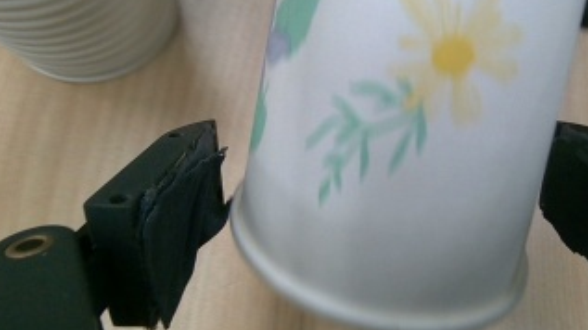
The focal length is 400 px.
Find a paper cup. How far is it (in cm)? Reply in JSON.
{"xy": [429, 2], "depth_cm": 5.3}
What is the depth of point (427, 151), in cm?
5.8
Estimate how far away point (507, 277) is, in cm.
7.4
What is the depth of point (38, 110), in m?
0.166
